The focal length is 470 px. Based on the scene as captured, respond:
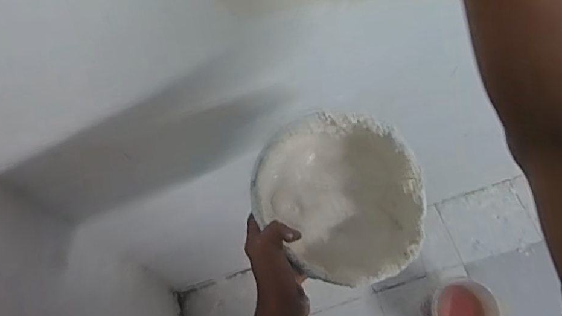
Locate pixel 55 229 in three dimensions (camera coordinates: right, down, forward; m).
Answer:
(-0.337, 0.106, 0.732)

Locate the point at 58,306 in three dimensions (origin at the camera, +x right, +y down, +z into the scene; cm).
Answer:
(-32.6, 21.7, 72.8)

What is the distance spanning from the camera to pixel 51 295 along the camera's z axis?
0.711 meters

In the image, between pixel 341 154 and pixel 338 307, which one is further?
pixel 338 307

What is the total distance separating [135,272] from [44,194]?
1.215 ft

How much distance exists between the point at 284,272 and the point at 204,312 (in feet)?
3.404

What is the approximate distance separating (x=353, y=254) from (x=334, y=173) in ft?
0.324

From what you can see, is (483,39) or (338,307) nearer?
(483,39)

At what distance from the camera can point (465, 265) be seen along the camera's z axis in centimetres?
146.5

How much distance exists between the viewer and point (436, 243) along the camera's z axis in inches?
59.34

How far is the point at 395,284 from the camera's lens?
139.0 cm

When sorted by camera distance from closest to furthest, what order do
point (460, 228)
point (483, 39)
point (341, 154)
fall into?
1. point (483, 39)
2. point (341, 154)
3. point (460, 228)

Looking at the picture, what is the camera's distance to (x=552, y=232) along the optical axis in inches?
11.45

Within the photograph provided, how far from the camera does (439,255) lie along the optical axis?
1.460 metres

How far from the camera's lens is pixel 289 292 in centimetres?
46.1

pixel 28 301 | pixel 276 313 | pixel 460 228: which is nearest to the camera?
pixel 276 313

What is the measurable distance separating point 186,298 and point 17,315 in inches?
32.23

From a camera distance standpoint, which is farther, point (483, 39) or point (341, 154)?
point (341, 154)

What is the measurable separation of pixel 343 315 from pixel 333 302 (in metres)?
0.048

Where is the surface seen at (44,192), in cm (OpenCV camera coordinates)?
(-33.1, 4.7, 68.1)

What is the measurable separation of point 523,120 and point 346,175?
284 mm

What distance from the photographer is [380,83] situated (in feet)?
2.843

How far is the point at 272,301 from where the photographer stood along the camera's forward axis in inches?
17.82
